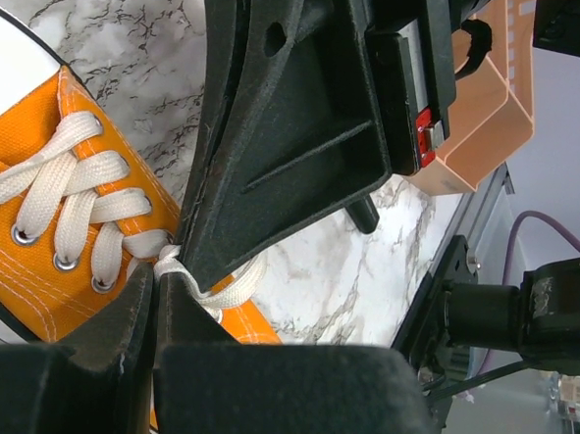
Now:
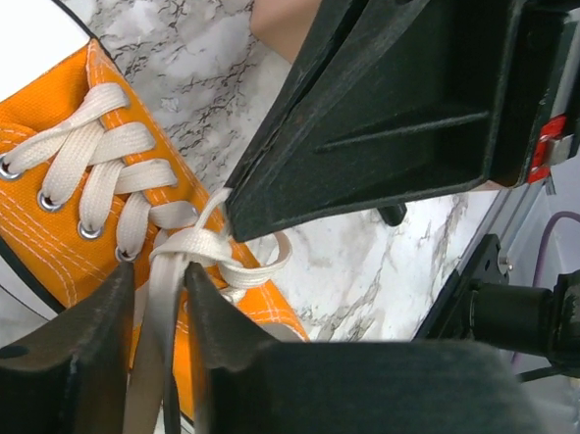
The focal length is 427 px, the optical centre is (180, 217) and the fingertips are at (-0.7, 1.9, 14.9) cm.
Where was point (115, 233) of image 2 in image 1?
[90, 263]
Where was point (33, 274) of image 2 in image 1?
[9, 310]
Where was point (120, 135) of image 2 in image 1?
[93, 165]
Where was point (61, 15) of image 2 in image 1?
[29, 43]
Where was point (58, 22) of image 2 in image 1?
[26, 52]
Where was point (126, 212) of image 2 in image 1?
[99, 242]
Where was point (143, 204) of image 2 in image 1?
[116, 233]
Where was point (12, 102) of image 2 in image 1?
out of view
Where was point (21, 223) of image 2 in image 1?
out of view
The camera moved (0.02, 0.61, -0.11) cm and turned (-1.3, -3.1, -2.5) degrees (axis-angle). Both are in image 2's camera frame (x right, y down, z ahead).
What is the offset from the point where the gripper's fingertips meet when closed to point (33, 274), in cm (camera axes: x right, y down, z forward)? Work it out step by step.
Match in image 1: (9, 310)
Lens distortion: small
Without the rotation = (9, 310) rotated by (1.3, 3.1, 2.5) degrees = (32, 291)
Disparity in y = 291 - 274 = 17 px
Pixels from centre = 291 - 217 = 74 px
Depth = (focal length * move down - pixels from centre * move ahead) / disparity = (427 * 0.61 - 74 * (-0.11)) / 17 = (260.47 - (-8.14)) / 17 = 268.61 / 17 = 15.8 cm
Right of the camera = (x - centre x) * depth / focal length = (33 - 180) * 15.8 / 427 = -5.4 cm
Down from the camera = (y - centre y) * depth / focal length = (274 - 217) * 15.8 / 427 = 2.1 cm
Offset = (right, down, depth) - fingertips = (-5.4, 2.1, 15.8) - (-0.7, 1.9, 14.9) = (-4.7, 0.2, 0.9) cm
Between the fingers? maybe
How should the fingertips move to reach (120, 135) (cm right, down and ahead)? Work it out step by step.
Match in image 1: (93, 165)
Lens distortion: small
Without the rotation = (93, 165) rotated by (1.3, 3.1, 2.5) degrees = (119, 152)
Disparity in y = 152 - 135 = 17 px
Pixels from centre = 152 - 217 = -65 px
Depth = (focal length * move down - pixels from centre * move ahead) / disparity = (427 * 0.61 - (-65) * (-0.11)) / 17 = (260.47 - 7.15) / 17 = 253.32 / 17 = 14.9 cm
Right of the camera = (x - centre x) * depth / focal length = (120 - 180) * 14.9 / 427 = -2.1 cm
Down from the camera = (y - centre y) * depth / focal length = (135 - 217) * 14.9 / 427 = -2.9 cm
Offset = (right, down, depth) - fingertips = (-2.1, -2.9, 14.9) - (-0.7, 1.9, 14.9) = (-1.4, -4.8, 0.0) cm
Between the fingers? no
